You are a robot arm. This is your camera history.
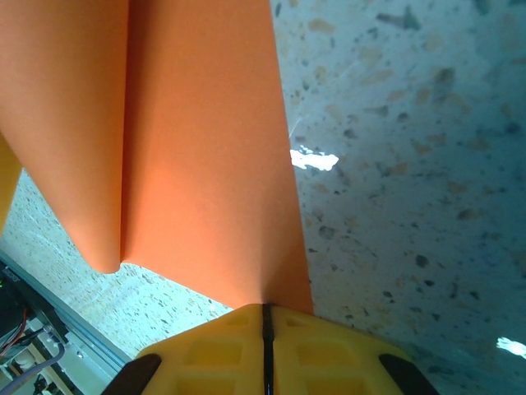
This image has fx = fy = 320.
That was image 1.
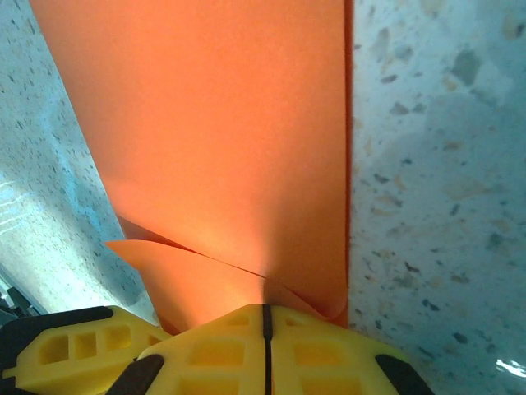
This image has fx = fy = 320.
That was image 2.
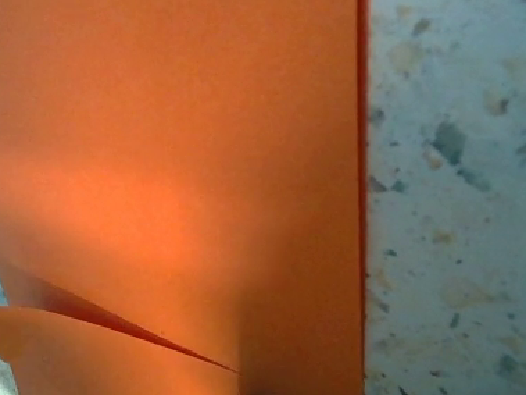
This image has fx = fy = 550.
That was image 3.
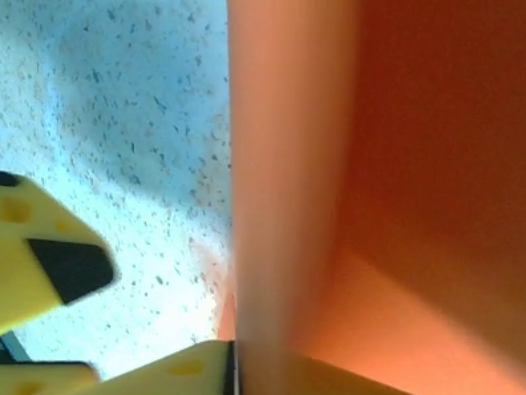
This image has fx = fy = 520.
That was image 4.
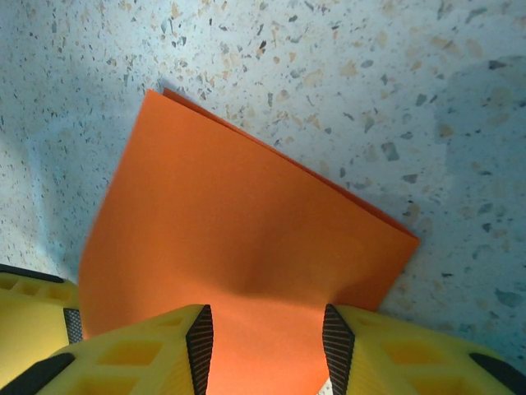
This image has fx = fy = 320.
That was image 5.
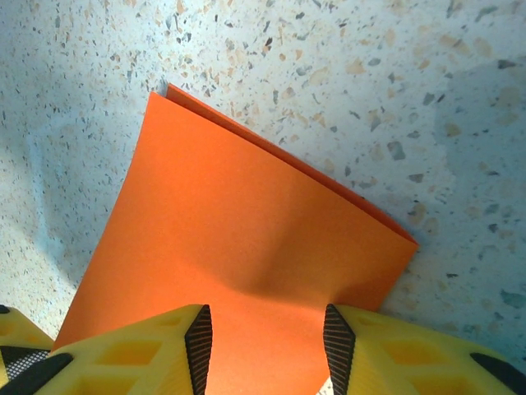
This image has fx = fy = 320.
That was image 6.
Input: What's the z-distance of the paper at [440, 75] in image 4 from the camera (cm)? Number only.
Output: 8.3
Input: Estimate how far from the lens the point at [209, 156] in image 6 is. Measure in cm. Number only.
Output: 10.4
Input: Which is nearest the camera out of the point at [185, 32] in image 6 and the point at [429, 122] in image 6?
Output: point at [429, 122] in image 6
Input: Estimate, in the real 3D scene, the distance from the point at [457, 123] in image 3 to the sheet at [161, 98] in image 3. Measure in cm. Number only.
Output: 4.1
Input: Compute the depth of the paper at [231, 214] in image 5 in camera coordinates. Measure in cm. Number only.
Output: 10.2
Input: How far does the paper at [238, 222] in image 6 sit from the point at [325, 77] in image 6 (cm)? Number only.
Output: 4.9
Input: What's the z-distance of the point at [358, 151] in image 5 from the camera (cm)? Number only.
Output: 7.9
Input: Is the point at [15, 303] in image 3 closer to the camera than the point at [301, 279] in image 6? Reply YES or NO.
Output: NO
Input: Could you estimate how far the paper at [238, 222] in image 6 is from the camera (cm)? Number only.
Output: 10.2
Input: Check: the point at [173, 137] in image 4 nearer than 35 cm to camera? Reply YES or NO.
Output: YES
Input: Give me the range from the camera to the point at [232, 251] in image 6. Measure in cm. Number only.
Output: 10.5
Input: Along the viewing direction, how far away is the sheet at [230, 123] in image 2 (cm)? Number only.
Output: 7.1
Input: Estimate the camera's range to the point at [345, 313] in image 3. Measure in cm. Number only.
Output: 7.1
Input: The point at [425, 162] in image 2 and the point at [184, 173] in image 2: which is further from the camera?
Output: point at [184, 173] in image 2
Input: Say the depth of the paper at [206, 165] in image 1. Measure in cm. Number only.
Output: 7.5
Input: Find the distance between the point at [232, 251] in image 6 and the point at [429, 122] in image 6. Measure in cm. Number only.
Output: 6.7
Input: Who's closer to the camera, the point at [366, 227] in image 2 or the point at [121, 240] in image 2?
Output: point at [366, 227] in image 2
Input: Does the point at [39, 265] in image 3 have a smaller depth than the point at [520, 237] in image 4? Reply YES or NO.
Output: NO
